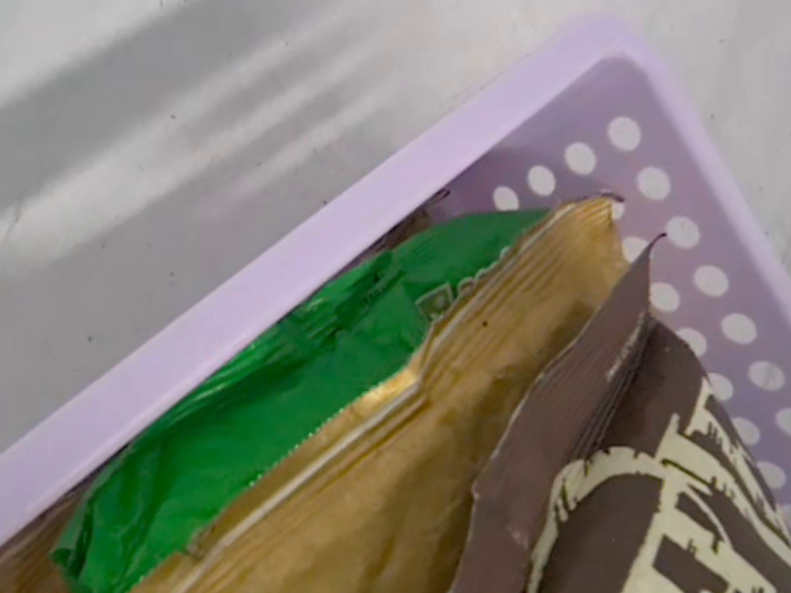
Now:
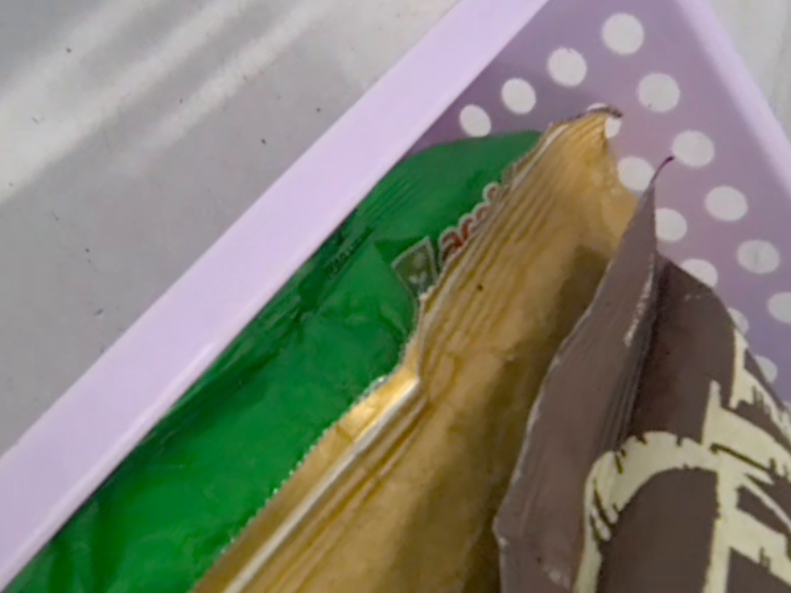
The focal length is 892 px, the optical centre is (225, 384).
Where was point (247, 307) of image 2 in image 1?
[285, 301]
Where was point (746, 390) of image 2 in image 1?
[702, 423]
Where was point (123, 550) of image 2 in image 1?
[176, 478]
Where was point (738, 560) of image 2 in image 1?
[669, 544]
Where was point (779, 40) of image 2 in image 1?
out of view
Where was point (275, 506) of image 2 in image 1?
[295, 459]
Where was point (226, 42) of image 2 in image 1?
[300, 121]
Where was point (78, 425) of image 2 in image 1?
[152, 367]
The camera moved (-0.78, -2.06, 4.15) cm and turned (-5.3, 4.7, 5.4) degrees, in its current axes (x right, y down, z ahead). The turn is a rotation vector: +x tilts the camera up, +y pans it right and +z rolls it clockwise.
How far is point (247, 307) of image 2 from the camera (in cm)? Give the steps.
Match in image 1: (285, 301)
Lens distortion: small
With the camera's turn undone = (285, 301) rotated by (5.3, -4.7, -5.4) degrees = (200, 215)
Parallax in y = 215 − 307 = -92 px
Pixels from centre = 215 − 384 = -169 px
Depth = (focal length × move down − pixels from centre × move ahead) ÷ parallax = (892 × (-2.06) − (-169) × 4.15) ÷ (-92) = (-1837.52 − (-701.35)) ÷ (-92) = -1136.17 ÷ (-92) = 12.3 cm
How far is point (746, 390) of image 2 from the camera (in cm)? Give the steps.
Match in image 1: (702, 423)
Lens distortion: small
With the camera's turn undone = (702, 423) rotated by (5.3, -4.7, -5.4) degrees = (610, 301)
Parallax in x = 610 − 746 = -136 px
Pixels from centre = 610 − 225 = 385 px
Depth = (focal length × move right − pixels from centre × move ahead) ÷ parallax = (892 × (-0.78) − 385 × 4.15) ÷ (-136) = (-695.76 − 1597.75) ÷ (-136) = -2293.51 ÷ (-136) = 16.9 cm
